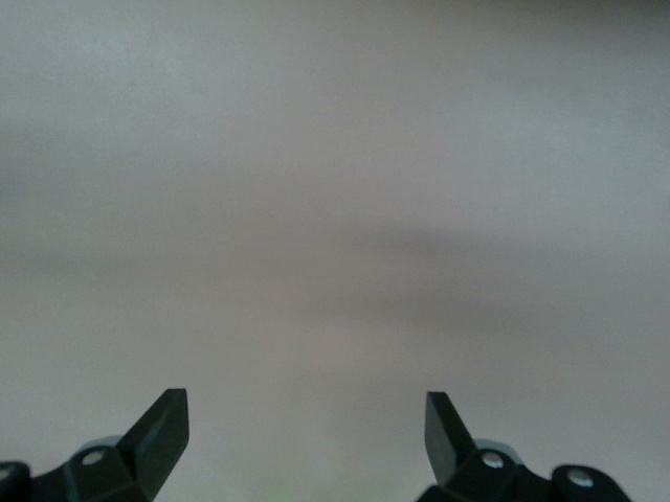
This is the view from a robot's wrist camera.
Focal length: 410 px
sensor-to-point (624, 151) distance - 539 millimetres.
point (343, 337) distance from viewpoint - 575 millimetres.
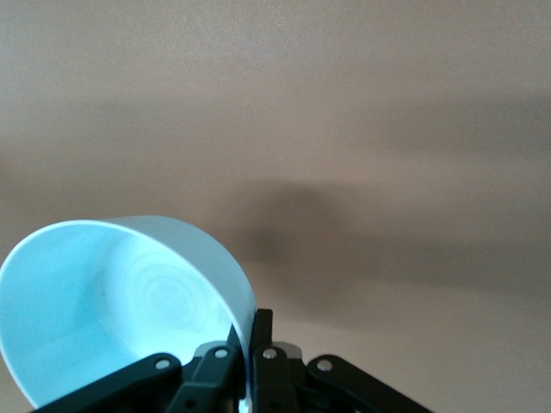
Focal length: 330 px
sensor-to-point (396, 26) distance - 185 millimetres.
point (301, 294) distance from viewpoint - 270 millimetres.
